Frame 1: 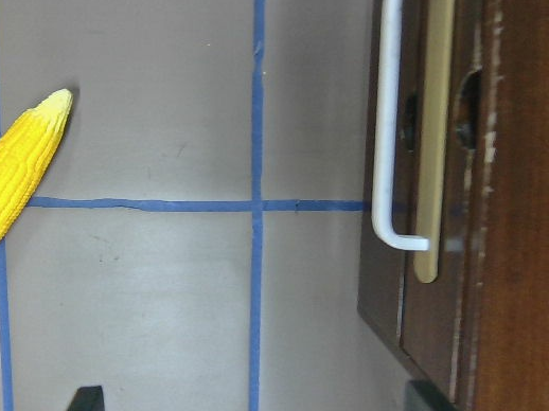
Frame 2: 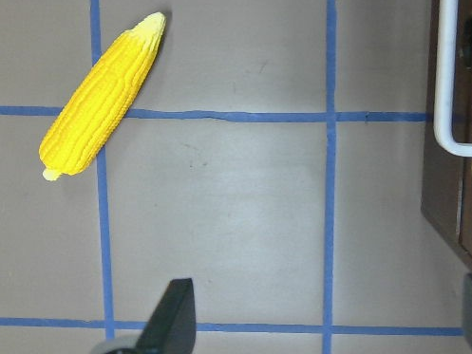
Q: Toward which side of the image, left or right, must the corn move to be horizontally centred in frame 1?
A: Right.
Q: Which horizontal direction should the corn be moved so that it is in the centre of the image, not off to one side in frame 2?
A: Right.
